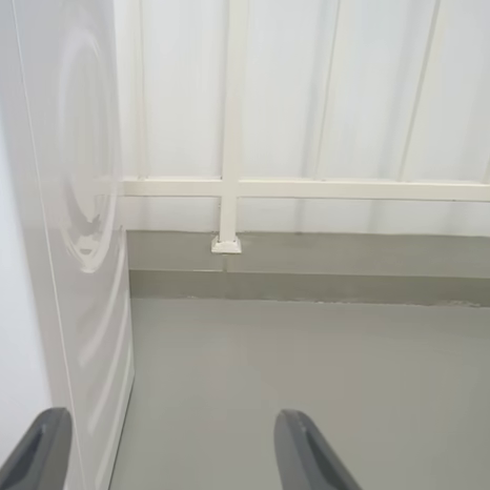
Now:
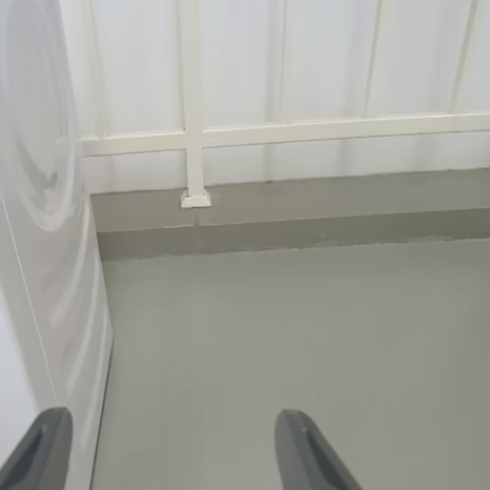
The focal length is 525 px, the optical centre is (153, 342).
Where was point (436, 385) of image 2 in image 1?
[456, 456]
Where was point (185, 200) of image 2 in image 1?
[216, 245]
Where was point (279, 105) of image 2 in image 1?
[314, 161]
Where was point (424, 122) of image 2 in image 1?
[457, 189]
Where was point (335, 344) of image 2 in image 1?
[355, 403]
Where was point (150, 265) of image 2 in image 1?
[175, 305]
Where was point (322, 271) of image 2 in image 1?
[345, 328]
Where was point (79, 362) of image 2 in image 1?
[100, 402]
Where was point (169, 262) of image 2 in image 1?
[194, 304]
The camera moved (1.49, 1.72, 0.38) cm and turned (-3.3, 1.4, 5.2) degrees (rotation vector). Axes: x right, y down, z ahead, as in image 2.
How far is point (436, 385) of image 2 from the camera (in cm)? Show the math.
In image 1: (456, 456)
Lens distortion: small
With the camera's turn undone = (456, 456) rotated by (3.3, -1.4, -5.2) degrees = (444, 397)
Disparity in y = 397 − 385 = 12 px
Pixels from centre = 397 − 342 = 55 px
Depth = (focal length × move down − pixels from centre × move ahead) / disparity = (525 × 1.72 − 55 × 0.38) / 12 = (903 − 20.9) / 12 = 882.1 / 12 = 73.5 cm
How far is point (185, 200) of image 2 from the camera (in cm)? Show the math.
In image 1: (216, 245)
Lens distortion: small
With the camera's turn undone = (216, 245) rotated by (3.3, -1.4, -5.2) degrees = (193, 209)
Disparity in y = 209 − 200 = 9 px, too small to triangulate
Depth ≈ 115.0 cm
